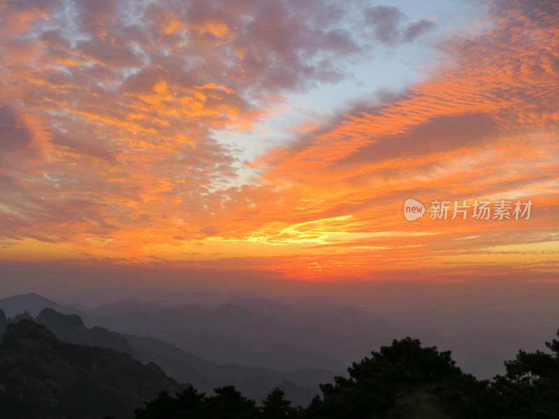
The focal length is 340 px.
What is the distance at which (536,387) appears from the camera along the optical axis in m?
24.8

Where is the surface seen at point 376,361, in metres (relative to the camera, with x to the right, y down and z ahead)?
(10.59, 16.63, 37.22)

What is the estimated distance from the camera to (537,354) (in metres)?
31.9

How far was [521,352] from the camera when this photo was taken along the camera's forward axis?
33125 mm

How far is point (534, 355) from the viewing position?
31.8 meters

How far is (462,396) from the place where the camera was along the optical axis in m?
25.3

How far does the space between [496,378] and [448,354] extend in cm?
694

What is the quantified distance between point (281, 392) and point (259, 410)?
8.51 feet

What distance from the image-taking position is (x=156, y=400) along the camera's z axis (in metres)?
30.3

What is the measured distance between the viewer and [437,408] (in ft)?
87.4

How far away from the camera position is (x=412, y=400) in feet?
92.0

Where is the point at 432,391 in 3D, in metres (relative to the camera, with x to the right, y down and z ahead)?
(13.35, 15.92, 29.73)

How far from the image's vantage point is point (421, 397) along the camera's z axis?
28.5m

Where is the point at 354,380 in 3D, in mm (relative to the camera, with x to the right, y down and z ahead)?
(8083, 18385, 36594)
